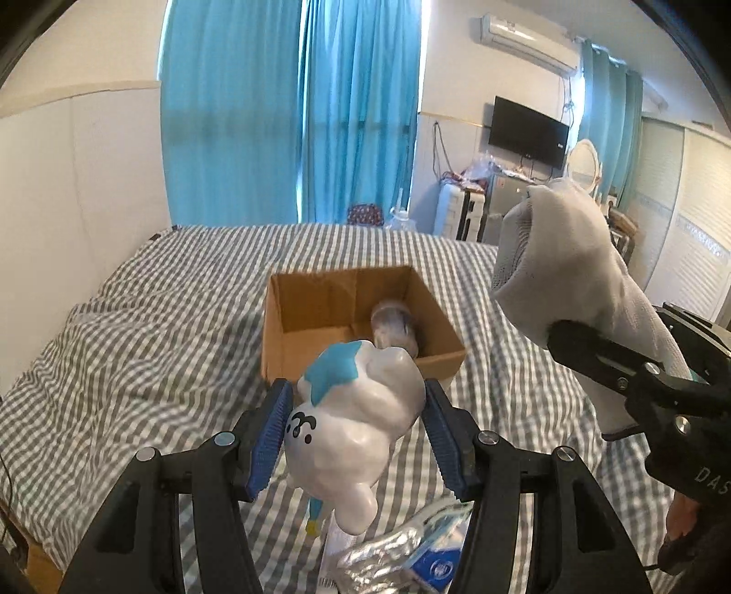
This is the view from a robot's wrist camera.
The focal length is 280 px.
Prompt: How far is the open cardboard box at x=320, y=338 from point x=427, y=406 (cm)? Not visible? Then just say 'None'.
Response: 34

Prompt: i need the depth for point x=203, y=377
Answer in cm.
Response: 34

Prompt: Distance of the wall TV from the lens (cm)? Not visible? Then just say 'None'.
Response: 154

